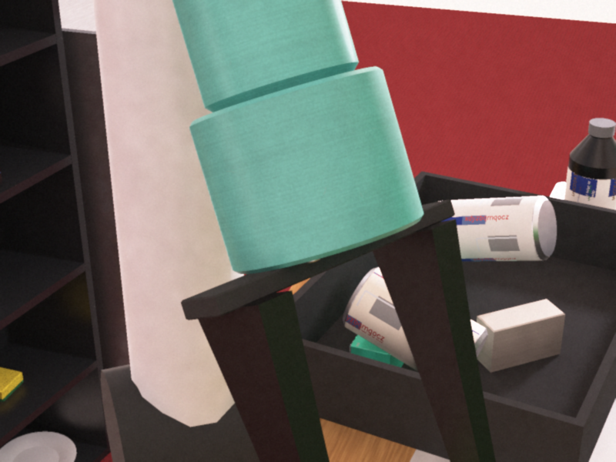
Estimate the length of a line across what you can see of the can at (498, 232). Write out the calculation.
Physical span ≈ 6.4 cm
Edges: (497, 198), (500, 260)
Apparent span = √((500 − 497)² + (260 − 198)²) = 62 px
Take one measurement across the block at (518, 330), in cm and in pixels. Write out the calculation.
Physical span ≈ 5.6 cm
Edges: (513, 307), (527, 362)
Apparent span = √((527 − 513)² + (362 − 307)²) = 57 px
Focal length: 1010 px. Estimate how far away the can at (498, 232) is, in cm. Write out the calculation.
Depth = focal length × physical span ÷ apparent span = 1010 × 6.4 ÷ 62 = 104.3 cm
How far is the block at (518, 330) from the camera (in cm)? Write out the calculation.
Depth = focal length × physical span ÷ apparent span = 1010 × 5.6 ÷ 57 = 99.2 cm
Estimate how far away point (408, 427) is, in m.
0.883
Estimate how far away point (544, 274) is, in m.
1.153
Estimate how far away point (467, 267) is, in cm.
116.8
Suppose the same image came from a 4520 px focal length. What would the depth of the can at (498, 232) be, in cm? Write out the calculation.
Depth = focal length × physical span ÷ apparent span = 4520 × 6.4 ÷ 62 = 466.6 cm
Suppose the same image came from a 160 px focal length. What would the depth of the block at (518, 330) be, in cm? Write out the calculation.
Depth = focal length × physical span ÷ apparent span = 160 × 5.6 ÷ 57 = 15.7 cm
